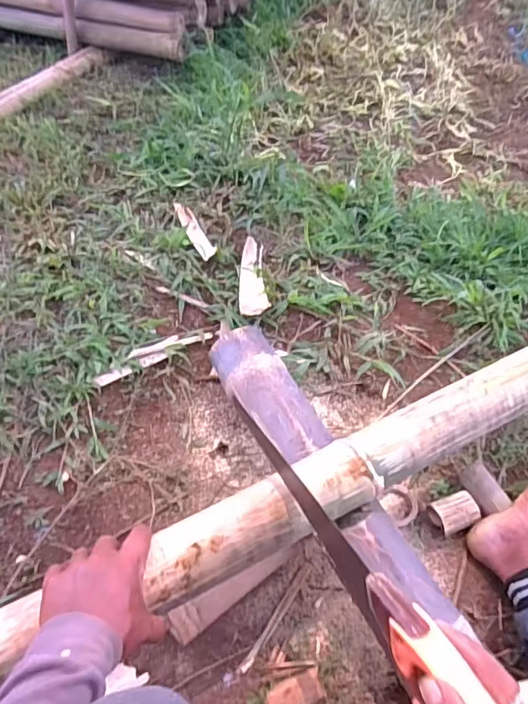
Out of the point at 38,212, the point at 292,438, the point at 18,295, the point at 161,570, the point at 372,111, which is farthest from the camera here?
the point at 372,111

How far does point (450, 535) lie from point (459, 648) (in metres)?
0.41

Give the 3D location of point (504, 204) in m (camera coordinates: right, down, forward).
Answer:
(0.634, -0.388, 1.356)

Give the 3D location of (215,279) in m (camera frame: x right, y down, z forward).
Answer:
(-0.105, -0.157, 1.115)

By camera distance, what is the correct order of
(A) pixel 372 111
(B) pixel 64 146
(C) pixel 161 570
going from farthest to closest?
(A) pixel 372 111, (B) pixel 64 146, (C) pixel 161 570

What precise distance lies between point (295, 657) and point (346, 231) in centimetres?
92.3

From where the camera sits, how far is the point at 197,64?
1.78m

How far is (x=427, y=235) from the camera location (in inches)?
50.05

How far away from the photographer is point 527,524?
73.1 cm

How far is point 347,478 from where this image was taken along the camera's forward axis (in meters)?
0.60

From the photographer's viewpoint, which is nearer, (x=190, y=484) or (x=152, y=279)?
(x=190, y=484)

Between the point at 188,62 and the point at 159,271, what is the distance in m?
1.07

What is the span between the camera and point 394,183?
4.683 feet

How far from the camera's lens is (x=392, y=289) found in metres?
1.18

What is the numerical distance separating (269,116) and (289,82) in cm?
34.7

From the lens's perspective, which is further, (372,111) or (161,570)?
(372,111)

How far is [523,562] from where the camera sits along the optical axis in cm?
70.1

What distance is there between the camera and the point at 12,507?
74.8 cm

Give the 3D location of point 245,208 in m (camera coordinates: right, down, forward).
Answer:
(-0.045, -0.360, 1.287)

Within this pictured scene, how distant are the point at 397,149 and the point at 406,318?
71.0 cm

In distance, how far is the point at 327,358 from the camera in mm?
1003

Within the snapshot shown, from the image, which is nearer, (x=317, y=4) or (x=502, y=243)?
(x=502, y=243)

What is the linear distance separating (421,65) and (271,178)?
1.27 metres
